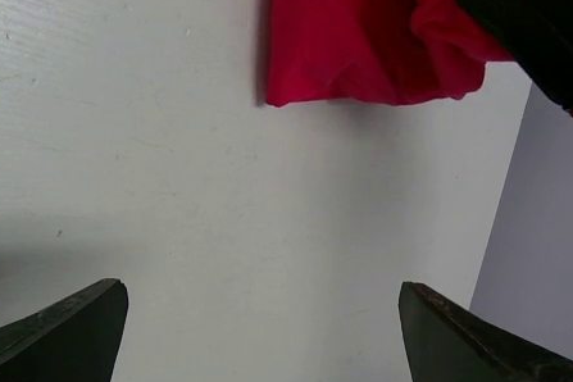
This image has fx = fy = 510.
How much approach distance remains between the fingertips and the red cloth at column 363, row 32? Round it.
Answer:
20 centimetres
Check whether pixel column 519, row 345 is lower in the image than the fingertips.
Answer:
yes
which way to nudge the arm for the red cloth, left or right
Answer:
right
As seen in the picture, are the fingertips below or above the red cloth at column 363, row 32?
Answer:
below
